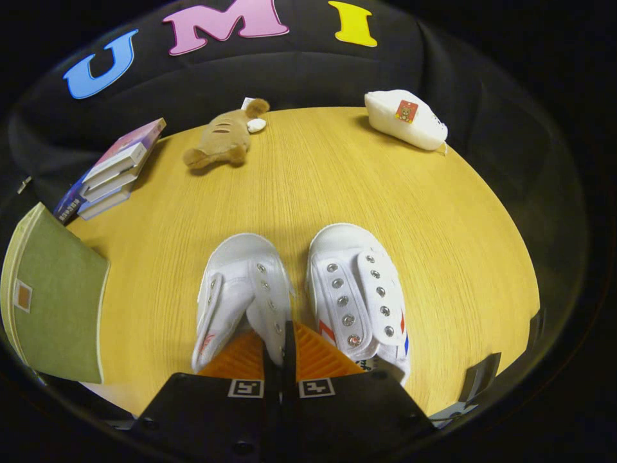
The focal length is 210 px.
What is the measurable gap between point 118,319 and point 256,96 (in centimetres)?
70.3

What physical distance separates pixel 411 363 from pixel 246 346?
6.70 inches

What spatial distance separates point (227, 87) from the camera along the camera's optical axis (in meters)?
0.45

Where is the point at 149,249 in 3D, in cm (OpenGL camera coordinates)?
(-23.6, -2.8, -25.0)

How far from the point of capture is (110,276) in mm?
218

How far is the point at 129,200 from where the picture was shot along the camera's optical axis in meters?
0.32

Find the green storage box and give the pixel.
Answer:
[58, 296]

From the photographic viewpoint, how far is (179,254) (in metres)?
0.24

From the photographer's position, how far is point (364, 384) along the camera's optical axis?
6.1cm

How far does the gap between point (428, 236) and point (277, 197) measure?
0.22 meters

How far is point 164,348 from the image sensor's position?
0.542ft

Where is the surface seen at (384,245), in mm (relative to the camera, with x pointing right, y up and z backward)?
(92, -19, -241)

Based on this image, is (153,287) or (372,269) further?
(153,287)

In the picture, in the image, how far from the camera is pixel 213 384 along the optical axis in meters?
0.06

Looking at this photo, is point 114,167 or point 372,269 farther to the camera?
point 114,167

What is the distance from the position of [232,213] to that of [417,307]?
0.887ft

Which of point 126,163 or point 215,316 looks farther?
point 126,163

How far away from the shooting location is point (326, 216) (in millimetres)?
270
